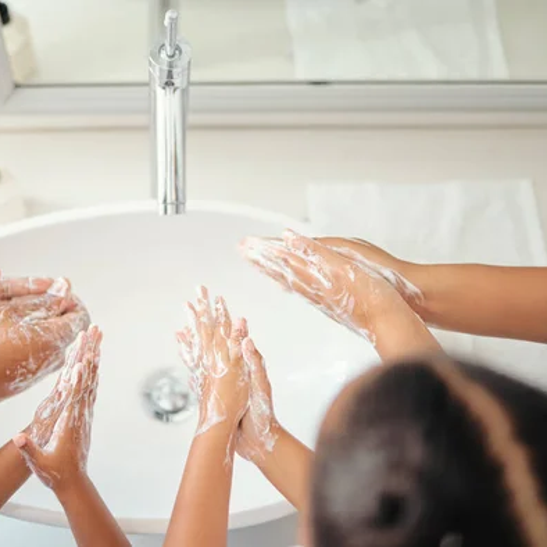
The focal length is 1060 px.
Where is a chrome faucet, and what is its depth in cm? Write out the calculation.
Pixel: (170, 117)
Opposite edges: (168, 214), (170, 10)
Size in the image = √((170 - 168)² + (214 - 10)²) = 204 px
True size ≈ 18.5 cm
Depth = focal length × true size / size in the image = 1060 × 18.5 / 204 = 96.1 cm
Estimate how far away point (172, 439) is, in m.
1.158
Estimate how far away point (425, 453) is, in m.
0.784
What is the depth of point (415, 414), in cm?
79.5
